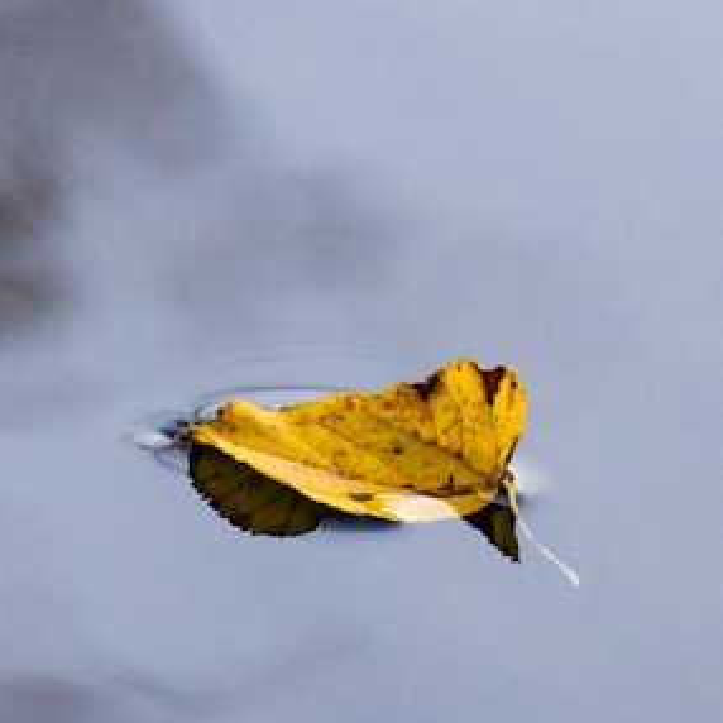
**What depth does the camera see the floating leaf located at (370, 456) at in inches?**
26.0 inches.

